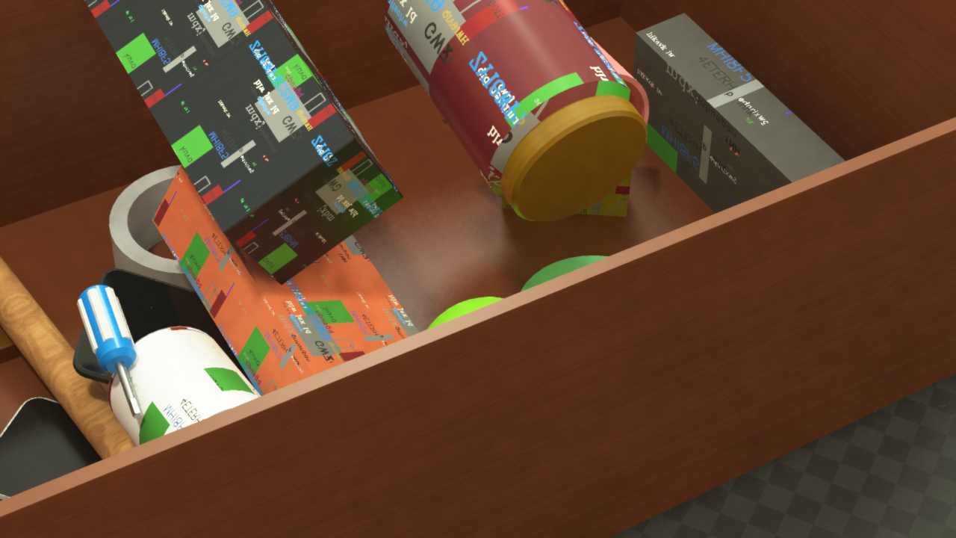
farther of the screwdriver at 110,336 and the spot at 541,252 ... spot at 541,252
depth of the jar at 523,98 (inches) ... 35.2
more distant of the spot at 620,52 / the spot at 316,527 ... spot at 620,52
